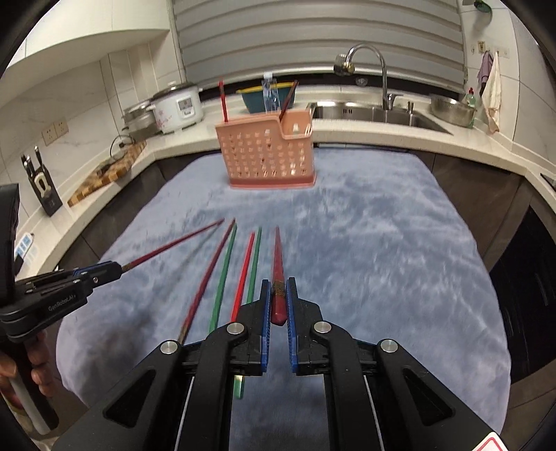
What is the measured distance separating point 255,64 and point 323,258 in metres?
1.16

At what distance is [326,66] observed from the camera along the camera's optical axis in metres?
0.86

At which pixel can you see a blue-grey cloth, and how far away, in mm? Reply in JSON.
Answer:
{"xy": [382, 260], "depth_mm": 251}

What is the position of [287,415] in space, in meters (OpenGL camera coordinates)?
(0.008, -0.163, -0.141)

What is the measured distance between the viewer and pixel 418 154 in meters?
0.53

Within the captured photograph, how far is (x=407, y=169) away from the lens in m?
0.42

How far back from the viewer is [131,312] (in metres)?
0.24

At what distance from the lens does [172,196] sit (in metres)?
0.47

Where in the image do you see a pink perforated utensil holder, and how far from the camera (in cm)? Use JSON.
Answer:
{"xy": [268, 153], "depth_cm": 38.1}

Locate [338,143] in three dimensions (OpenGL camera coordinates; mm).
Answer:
(172, 260, -570)

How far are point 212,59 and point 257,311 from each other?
4.473ft

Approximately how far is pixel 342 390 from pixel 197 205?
43.0cm

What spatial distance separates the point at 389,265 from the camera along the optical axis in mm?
243

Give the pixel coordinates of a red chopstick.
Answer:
(174,243)

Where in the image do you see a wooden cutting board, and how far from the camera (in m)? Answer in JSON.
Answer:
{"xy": [108, 173], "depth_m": 0.534}

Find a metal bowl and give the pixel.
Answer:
[452,111]

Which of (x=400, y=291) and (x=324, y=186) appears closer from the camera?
(x=400, y=291)

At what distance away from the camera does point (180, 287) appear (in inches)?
10.47

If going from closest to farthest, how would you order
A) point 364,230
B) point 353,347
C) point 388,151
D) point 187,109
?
1. point 353,347
2. point 364,230
3. point 388,151
4. point 187,109

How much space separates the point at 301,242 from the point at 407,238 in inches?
6.06

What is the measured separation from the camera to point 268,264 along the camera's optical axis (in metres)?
0.28

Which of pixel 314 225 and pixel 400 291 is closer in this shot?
pixel 400 291

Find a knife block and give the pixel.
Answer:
[43, 184]
